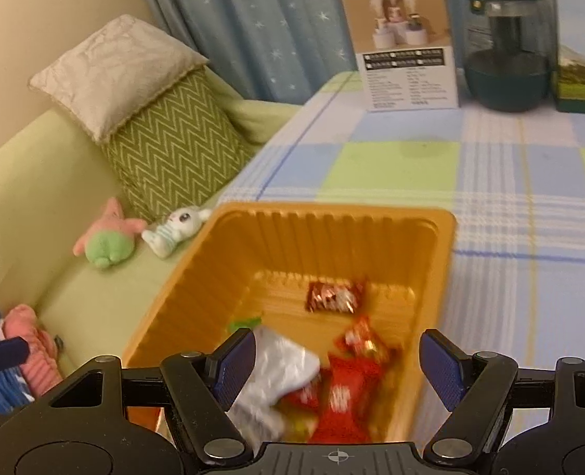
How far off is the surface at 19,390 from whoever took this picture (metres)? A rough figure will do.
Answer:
about 0.64 metres
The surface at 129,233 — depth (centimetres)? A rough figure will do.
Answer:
about 108 centimetres
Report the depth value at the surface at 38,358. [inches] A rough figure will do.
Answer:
about 30 inches
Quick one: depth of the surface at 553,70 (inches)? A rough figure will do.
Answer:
about 15 inches
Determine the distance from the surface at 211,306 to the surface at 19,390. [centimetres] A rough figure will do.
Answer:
about 66 centimetres
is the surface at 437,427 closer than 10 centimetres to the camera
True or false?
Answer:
false
